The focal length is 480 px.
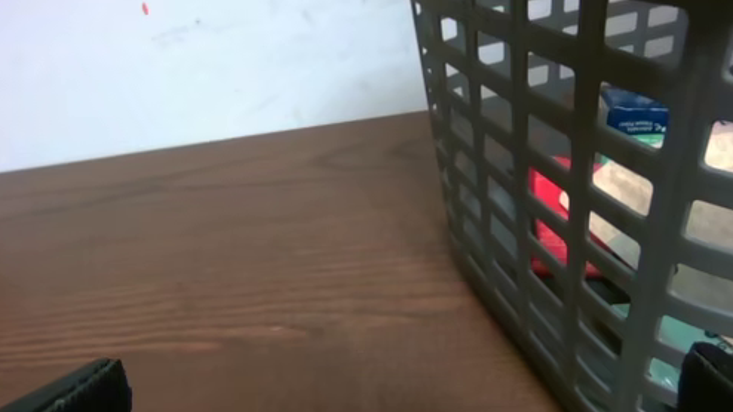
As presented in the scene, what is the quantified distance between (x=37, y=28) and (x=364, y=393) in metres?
0.54

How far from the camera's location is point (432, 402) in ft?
0.89

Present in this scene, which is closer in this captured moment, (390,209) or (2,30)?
(390,209)

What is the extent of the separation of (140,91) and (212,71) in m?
0.09

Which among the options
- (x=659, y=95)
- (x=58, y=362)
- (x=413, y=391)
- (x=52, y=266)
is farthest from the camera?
(x=52, y=266)

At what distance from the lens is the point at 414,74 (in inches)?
23.41

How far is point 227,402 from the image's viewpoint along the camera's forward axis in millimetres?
287

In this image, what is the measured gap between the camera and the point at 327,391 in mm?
287

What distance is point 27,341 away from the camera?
0.35 metres

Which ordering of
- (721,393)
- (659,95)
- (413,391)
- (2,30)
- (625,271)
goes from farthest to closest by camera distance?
(2,30) → (413,391) → (625,271) → (659,95) → (721,393)

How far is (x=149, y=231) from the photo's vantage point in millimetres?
456

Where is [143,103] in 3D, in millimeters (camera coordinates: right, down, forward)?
(-273, -126, 584)

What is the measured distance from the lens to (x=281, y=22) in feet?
1.80

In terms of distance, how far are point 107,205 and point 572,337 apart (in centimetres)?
47.4

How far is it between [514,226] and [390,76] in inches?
15.66

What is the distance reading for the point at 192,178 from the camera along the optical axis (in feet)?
1.76

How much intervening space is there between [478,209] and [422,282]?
0.323 ft

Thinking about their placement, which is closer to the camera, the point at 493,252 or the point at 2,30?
the point at 493,252

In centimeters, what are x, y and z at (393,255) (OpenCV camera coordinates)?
(2.2, 4.0, 38.5)

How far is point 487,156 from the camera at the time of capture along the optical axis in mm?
242

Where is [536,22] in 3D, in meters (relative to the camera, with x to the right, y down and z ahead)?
(0.056, -0.061, 0.161)

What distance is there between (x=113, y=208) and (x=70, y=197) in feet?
0.24

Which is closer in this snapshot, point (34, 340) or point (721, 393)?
point (721, 393)
